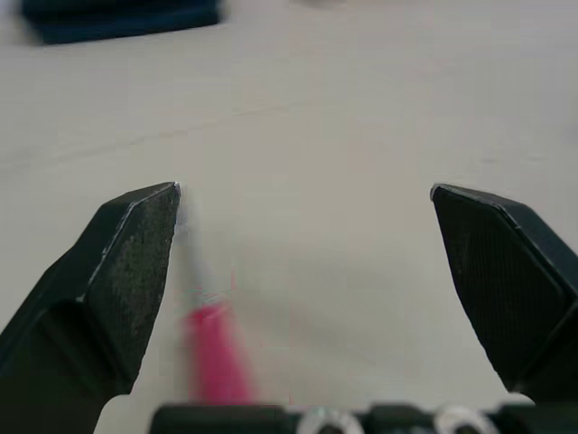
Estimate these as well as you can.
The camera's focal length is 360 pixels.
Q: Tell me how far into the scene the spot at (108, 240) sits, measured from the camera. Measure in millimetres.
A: ~61 mm
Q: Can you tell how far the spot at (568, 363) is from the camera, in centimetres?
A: ~5.7 cm
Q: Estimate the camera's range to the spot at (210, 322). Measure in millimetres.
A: ~151 mm
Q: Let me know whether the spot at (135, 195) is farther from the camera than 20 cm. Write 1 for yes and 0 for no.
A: 0
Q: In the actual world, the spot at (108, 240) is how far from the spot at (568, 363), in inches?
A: ~3.1 in
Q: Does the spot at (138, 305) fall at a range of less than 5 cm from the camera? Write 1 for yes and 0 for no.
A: 0
